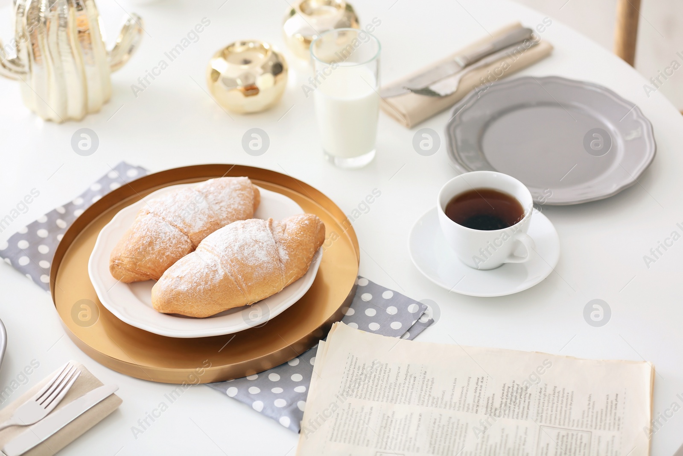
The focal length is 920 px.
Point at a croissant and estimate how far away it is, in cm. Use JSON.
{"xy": [239, 266], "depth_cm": 83.7}
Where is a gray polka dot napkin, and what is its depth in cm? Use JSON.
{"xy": [299, 371], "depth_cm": 83.3}
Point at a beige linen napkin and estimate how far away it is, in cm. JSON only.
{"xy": [469, 81], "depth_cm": 114.0}
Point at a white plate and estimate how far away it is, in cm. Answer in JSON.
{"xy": [182, 325], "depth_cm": 83.0}
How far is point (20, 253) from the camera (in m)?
0.936
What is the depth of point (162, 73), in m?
1.221
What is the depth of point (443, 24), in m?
1.289
